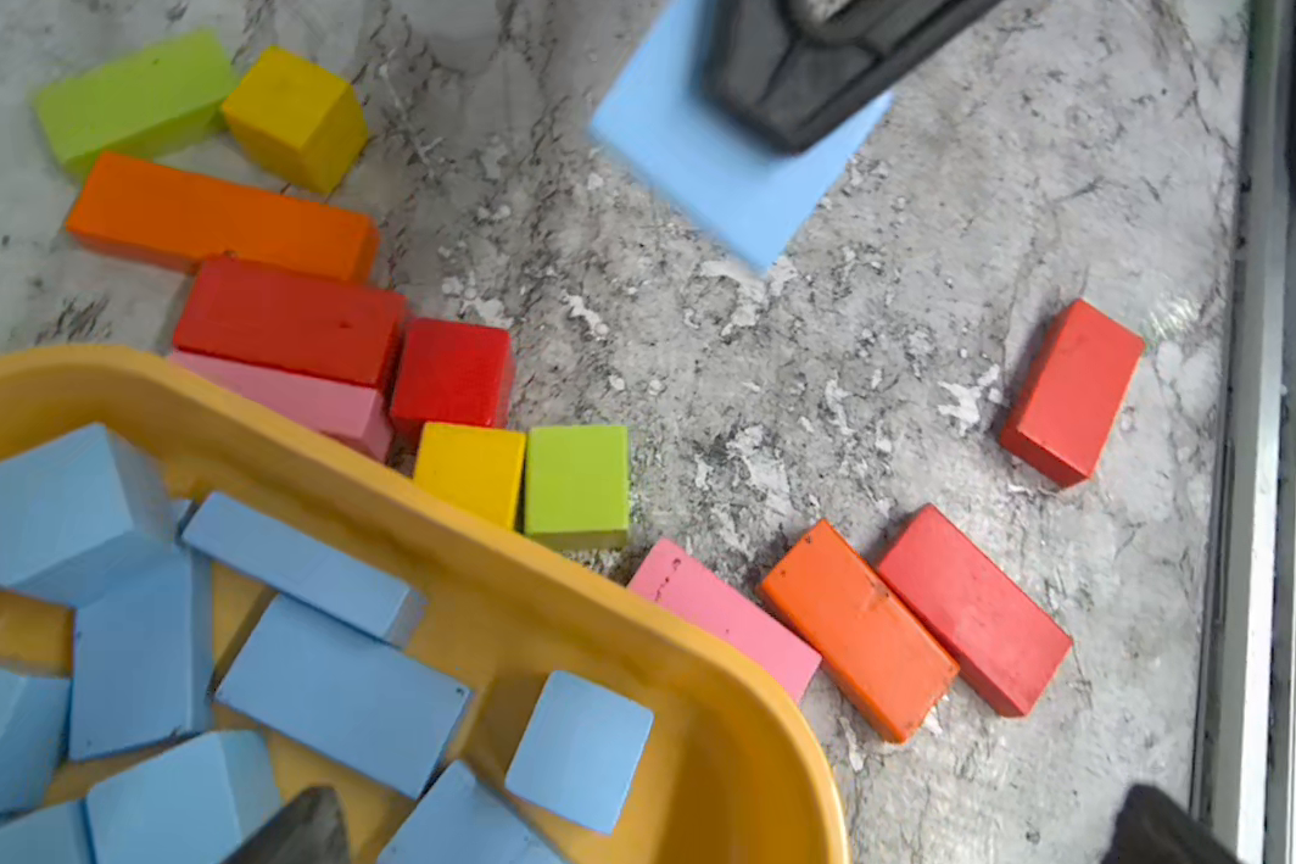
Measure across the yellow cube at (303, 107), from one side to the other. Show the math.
Actual size ~ 3.6 cm
Opposite edges: (266, 168), (327, 71)
Size in pixels = sqrt((327 - 266)**2 + (168 - 71)**2) = 115 px
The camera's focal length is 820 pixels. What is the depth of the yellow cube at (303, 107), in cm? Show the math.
Distance from the camera = focal length * actual size / size in pixels = 820 * 3.6 / 115 = 25.7 cm
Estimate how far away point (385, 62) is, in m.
0.30
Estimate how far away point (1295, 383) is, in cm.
32.2
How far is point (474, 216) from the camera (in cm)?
28.9
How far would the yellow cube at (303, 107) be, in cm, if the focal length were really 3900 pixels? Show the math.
Distance from the camera = focal length * actual size / size in pixels = 3900 * 3.6 / 115 = 122.1 cm
